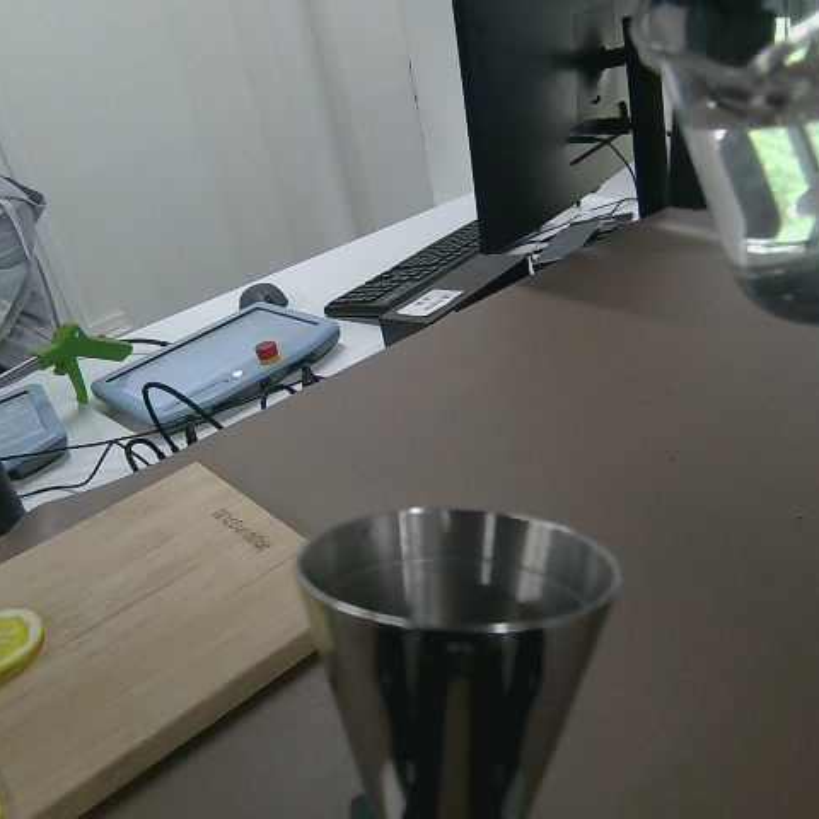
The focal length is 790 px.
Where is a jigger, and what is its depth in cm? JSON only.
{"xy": [437, 712], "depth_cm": 10.2}
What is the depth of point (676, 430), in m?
0.568
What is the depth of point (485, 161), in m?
0.853
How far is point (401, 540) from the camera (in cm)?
13.8
